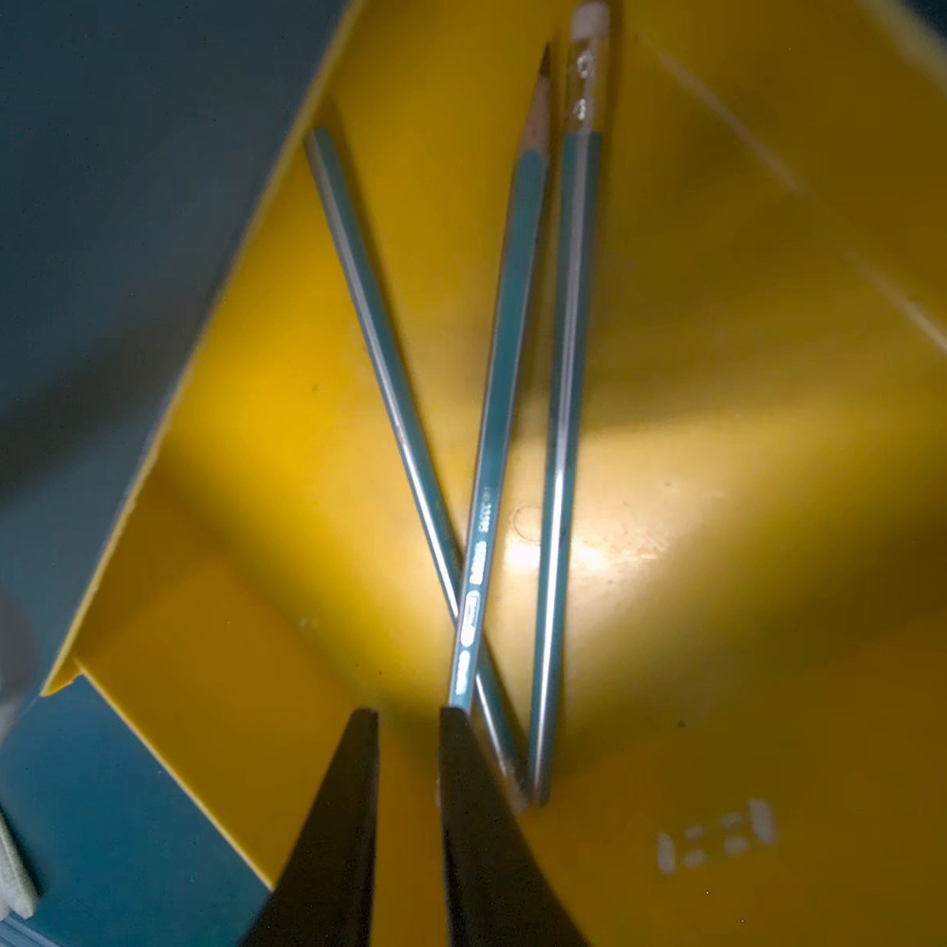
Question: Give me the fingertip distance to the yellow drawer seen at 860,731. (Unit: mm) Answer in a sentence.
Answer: Measured at the fingertips, my distance to the yellow drawer seen at 860,731 is 86 mm.

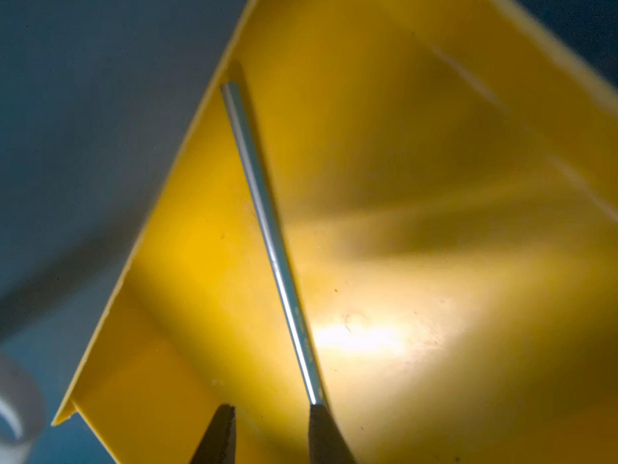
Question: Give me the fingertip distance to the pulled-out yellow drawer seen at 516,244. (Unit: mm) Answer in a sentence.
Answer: Measured at the fingertips, my distance to the pulled-out yellow drawer seen at 516,244 is 92 mm.

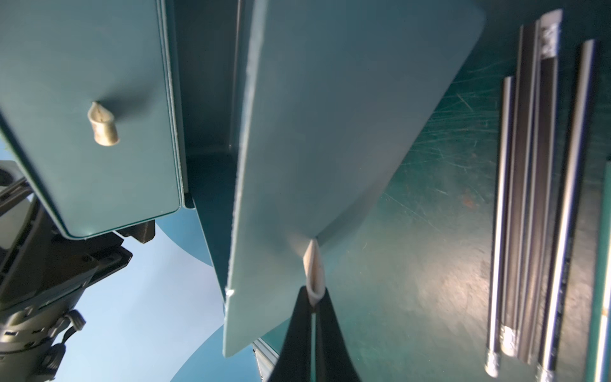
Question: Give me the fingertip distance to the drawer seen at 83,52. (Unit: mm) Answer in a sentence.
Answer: Measured at the fingertips, my distance to the drawer seen at 83,52 is 160 mm.

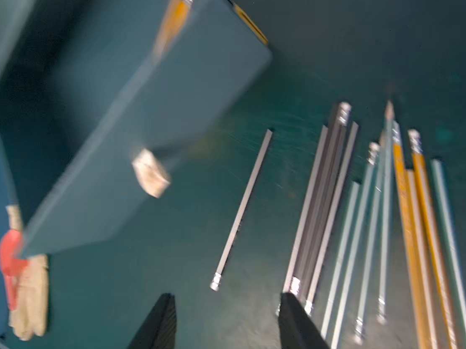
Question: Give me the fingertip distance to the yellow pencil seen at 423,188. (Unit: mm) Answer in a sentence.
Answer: Measured at the fingertips, my distance to the yellow pencil seen at 423,188 is 223 mm.

